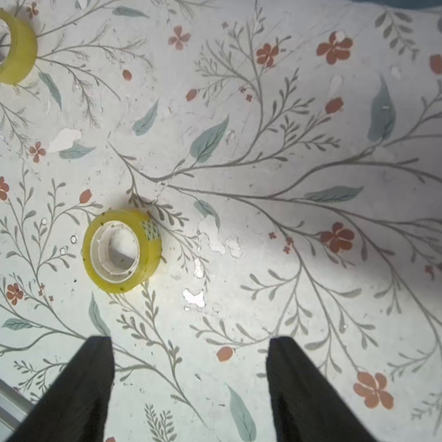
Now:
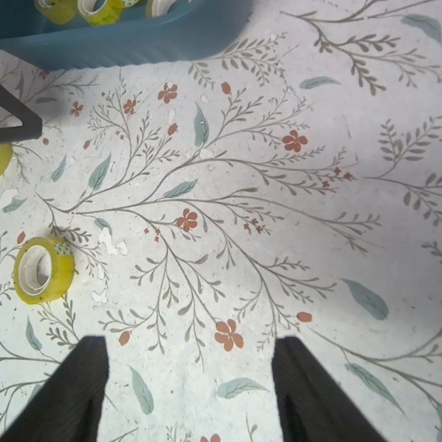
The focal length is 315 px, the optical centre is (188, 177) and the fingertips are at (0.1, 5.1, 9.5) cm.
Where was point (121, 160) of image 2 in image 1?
[245, 130]
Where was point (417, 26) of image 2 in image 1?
out of view
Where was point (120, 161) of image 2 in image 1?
[242, 131]
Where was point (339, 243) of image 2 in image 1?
out of view
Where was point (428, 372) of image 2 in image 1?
out of view
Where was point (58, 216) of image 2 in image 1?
[141, 182]
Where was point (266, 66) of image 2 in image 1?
out of view
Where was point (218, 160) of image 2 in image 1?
[402, 169]
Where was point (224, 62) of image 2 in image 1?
out of view
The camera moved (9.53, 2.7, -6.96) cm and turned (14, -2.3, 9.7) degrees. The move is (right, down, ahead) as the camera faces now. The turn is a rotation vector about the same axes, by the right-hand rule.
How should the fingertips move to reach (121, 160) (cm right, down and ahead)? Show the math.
Same point in image 1: (245, 130)
Lens distortion: small
Corrected for the turn = (245, 130) rotated by (-14, 2.3, -9.7) degrees = (255, 197)
Parallax in x = 255 − 121 = 134 px
Pixels from centre = 255 − 188 = 67 px
Depth = (focal length × move right − pixels from centre × move ahead) / parallax = (315 × 9.53 − 67 × (-6.96)) / 134 = (3001.95 − (-466.32)) / 134 = 3468.27 / 134 = 25.9 cm
Right of the camera = (x − centre x) × depth / focal length = (121 − 188) × 25.9 / 315 = -5.5 cm
Down from the camera = (y − centre y) × depth / focal length = (160 − 177) × 25.9 / 315 = -1.4 cm
Offset = (right, down, depth) − fingertips = (-5.5, -1.4, 25.9) − (0.1, 5.1, 9.5) = (-5.6, -6.5, 16.4) cm
Between the fingers? no
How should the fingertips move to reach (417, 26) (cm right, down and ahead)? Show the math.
Same point in image 1: out of view, so can't triangulate
Estimated depth ≈ 18.9 cm
Right of the camera ≈ 13.8 cm
Down from the camera ≈ -8.5 cm
Offset = (right, down, depth) − fingertips = (13.8, -8.5, 18.9) − (0.1, 5.1, 9.5) = (13.7, -13.6, 9.4) cm
Between the fingers? no
